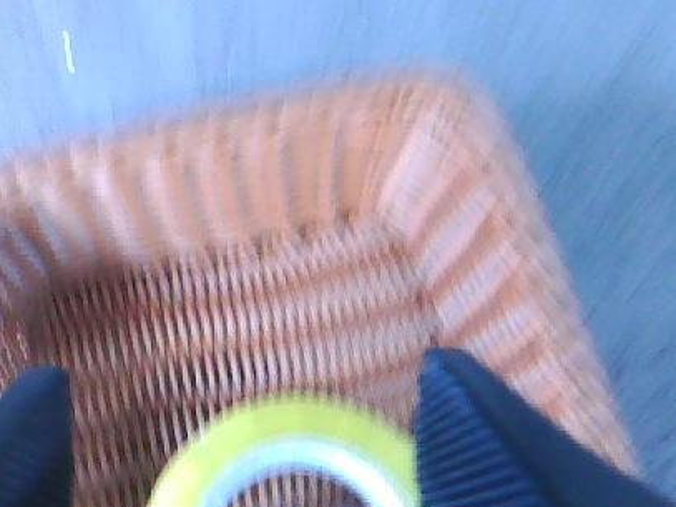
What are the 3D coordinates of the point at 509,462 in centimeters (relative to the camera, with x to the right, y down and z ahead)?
(1.5, 1.8, 7.5)

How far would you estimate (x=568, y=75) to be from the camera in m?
0.424

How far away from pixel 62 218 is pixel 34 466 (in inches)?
10.71

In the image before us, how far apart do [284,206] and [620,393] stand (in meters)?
0.164

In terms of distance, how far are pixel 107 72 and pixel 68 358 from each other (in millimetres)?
154

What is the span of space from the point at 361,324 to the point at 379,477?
3.23 inches

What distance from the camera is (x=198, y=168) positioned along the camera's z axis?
332 mm

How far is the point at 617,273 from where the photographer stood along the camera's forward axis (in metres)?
0.386

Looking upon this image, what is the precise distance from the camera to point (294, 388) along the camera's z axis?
0.351 metres

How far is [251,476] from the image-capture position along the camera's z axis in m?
0.292

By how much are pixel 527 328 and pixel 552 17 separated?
19.8 centimetres

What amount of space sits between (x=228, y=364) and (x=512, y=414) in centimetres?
28.2

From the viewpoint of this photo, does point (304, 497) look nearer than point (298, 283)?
Yes

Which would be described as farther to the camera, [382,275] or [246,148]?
[382,275]

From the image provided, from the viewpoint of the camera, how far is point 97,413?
1.129 ft

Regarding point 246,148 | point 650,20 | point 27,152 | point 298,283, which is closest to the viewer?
point 246,148

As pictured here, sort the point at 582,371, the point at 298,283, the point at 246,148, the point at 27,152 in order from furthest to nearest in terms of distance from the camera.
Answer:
the point at 27,152 → the point at 298,283 → the point at 246,148 → the point at 582,371

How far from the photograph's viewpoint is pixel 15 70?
412 mm

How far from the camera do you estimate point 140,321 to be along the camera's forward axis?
359mm

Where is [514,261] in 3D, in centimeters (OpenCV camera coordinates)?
(6.6, 0.3, 31.8)

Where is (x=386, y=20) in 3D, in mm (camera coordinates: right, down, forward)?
(26, -124, 431)

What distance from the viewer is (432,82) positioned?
343 millimetres
